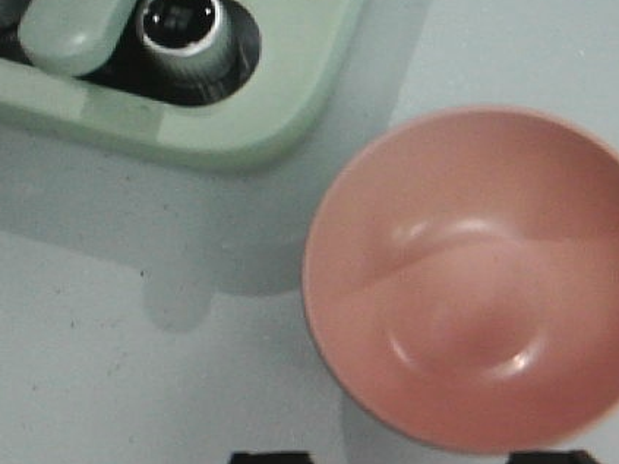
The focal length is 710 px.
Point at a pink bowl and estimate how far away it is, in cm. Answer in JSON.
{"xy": [490, 262], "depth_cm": 30.1}
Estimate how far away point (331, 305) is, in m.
0.27
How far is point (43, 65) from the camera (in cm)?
23.6
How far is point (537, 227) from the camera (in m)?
0.30
